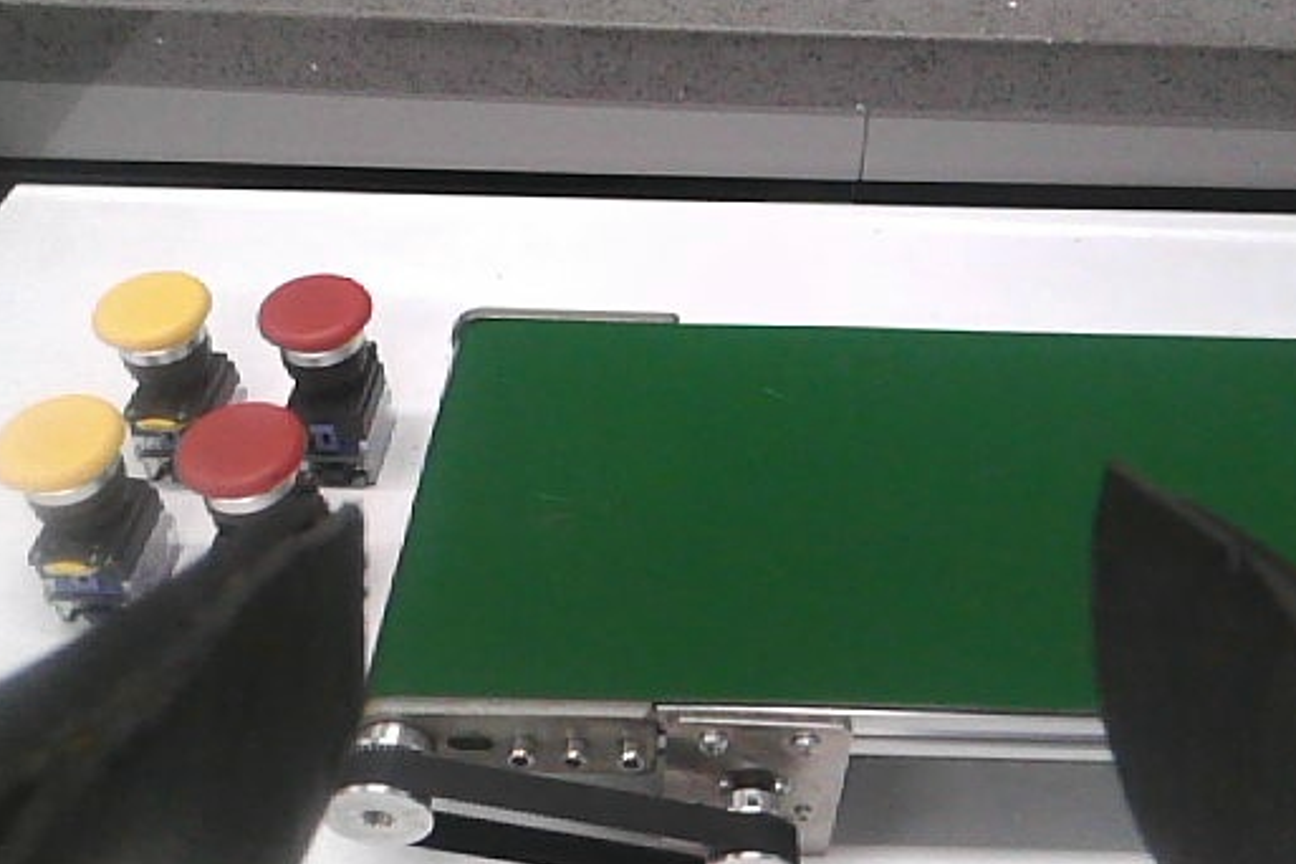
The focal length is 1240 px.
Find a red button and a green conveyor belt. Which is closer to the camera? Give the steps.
Red button: at (314, 312), depth ≈ 43.2 cm
Green conveyor belt: at (668, 514), depth ≈ 37.5 cm
Comparison: 37.5 < 43.2
Answer: green conveyor belt
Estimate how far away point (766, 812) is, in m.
0.330
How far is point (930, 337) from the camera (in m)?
0.437
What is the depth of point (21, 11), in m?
0.552
